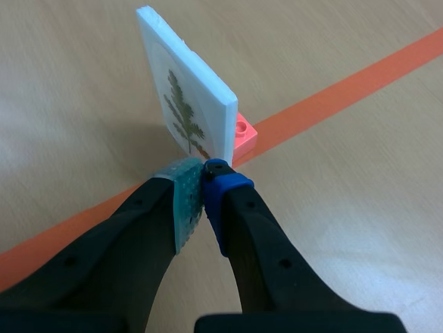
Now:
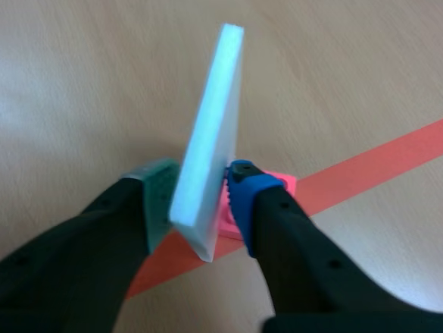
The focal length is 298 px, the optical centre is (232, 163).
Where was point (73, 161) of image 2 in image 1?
[54, 138]
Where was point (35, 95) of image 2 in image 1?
[16, 91]
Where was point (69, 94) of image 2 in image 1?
[45, 87]
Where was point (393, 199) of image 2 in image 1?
[324, 137]
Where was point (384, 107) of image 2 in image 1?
[312, 65]
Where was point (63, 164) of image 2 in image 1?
[46, 142]
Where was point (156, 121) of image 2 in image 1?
[119, 100]
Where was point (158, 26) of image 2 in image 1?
[115, 24]
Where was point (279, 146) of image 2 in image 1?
hidden
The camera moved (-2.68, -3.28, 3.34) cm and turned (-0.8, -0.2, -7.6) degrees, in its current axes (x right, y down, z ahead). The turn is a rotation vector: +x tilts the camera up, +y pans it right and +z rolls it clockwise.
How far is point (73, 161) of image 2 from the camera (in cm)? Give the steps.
Match in image 1: (54, 138)
Lens distortion: small
With the camera's turn undone = (54, 138) rotated by (0.8, 0.2, 7.6) degrees = (60, 111)
Parallax in y = 111 − 161 = -50 px
Pixels from centre = 111 − 163 = -52 px
Depth = (focal length × move down − pixels from centre × move ahead) ÷ parallax = (298 × (-3.28) − (-52) × 3.34) ÷ (-50) = (-977.44 − (-173.68)) ÷ (-50) = -803.76 ÷ (-50) = 16.1 cm
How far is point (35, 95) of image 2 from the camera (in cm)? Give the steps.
Match in image 1: (16, 91)
Lens distortion: small
With the camera's turn undone = (16, 91) rotated by (0.8, 0.2, 7.6) degrees = (28, 59)
Parallax in y = 59 − 95 = -36 px
Pixels from centre = 59 − 163 = -104 px
Depth = (focal length × move down − pixels from centre × move ahead) ÷ parallax = (298 × (-3.28) − (-104) × 3.34) ÷ (-36) = (-977.44 − (-347.36)) ÷ (-36) = -630.08 ÷ (-36) = 17.5 cm
